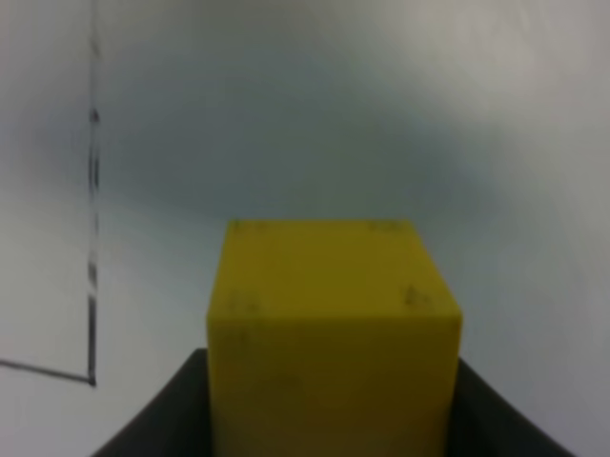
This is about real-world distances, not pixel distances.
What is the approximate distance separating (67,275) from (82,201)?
0.031 m

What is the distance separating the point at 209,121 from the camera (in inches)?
7.24

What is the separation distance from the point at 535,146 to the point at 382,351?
0.113 m

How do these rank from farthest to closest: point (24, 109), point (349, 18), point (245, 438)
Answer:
point (24, 109) → point (349, 18) → point (245, 438)

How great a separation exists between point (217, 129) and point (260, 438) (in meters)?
0.115

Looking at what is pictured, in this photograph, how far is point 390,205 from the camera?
0.189m

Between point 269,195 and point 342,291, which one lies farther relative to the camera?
point 269,195

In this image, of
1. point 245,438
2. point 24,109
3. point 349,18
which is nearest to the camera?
point 245,438

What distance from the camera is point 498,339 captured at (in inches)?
8.03

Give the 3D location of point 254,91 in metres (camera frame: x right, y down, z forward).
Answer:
(-0.017, -0.043, 0.179)

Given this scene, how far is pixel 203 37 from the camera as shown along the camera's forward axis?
174 mm

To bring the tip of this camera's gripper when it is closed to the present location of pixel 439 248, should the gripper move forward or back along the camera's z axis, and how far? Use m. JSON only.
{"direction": "forward", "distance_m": 0.069}

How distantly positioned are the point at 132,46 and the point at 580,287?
0.162m

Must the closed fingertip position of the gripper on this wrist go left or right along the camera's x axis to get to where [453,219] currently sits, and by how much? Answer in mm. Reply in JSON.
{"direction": "right", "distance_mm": 43}

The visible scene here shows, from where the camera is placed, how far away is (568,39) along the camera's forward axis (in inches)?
6.47

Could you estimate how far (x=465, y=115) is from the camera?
175 mm

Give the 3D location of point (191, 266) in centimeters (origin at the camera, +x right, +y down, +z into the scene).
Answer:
(-4.2, 1.2, 20.5)

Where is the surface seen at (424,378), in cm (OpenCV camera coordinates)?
(1.8, 2.3, 9.1)

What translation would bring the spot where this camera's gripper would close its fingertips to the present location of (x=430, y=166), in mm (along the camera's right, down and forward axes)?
(34, -51, 58)

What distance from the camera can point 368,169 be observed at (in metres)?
0.185

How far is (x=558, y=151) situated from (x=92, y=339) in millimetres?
177

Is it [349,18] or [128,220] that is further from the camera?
[128,220]

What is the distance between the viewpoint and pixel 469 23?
0.542 feet

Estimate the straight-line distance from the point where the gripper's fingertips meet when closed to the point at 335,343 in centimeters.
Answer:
3.8

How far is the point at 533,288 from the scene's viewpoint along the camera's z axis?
0.195 metres

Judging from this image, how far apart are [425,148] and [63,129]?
117mm
